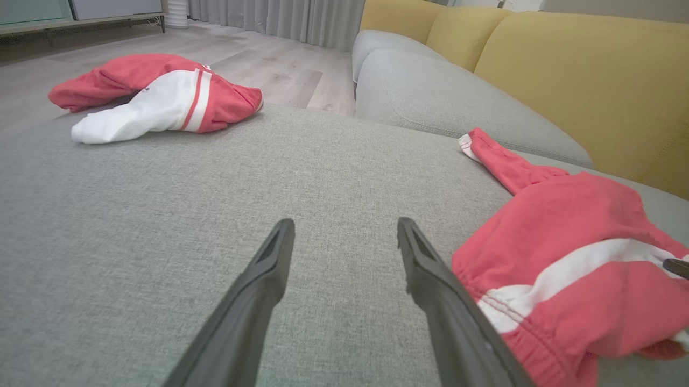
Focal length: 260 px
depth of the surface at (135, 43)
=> 72.9 inches.
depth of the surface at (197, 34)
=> 98.4 inches.
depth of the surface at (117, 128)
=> 8.9 inches.
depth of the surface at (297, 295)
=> 5.8 inches.
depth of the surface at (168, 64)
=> 10.8 inches.
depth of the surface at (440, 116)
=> 23.3 inches.
